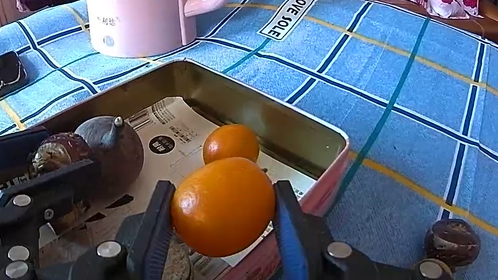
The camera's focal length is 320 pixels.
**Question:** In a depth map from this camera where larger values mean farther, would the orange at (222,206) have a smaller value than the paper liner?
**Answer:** yes

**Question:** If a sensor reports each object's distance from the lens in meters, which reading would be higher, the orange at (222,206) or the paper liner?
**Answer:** the paper liner

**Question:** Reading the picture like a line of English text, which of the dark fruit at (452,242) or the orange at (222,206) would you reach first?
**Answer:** the orange

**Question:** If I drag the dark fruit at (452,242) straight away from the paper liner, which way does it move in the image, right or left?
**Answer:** right

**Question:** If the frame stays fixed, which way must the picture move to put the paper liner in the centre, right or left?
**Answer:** right

